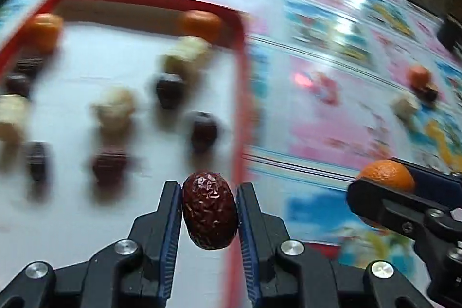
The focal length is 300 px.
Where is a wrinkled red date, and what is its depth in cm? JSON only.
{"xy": [210, 215], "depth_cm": 10.5}
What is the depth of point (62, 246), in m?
0.149
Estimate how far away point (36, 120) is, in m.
0.198
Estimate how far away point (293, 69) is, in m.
0.294
